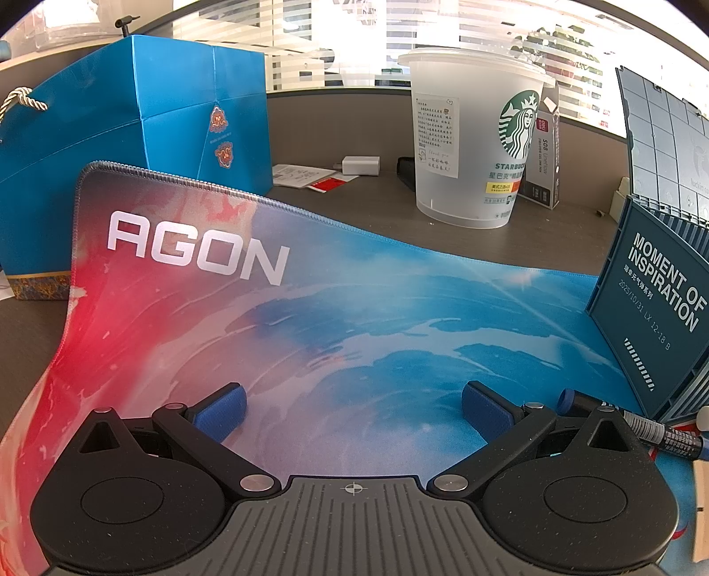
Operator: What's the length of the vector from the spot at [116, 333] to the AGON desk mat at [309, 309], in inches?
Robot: 5.5 in
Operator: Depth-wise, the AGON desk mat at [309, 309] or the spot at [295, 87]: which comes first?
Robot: the AGON desk mat at [309, 309]
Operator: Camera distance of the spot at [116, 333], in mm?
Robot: 183 mm
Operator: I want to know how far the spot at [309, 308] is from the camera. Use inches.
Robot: 8.3 in
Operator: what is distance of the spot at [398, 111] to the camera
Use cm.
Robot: 40.3 cm
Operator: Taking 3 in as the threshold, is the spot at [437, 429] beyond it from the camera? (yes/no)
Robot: yes
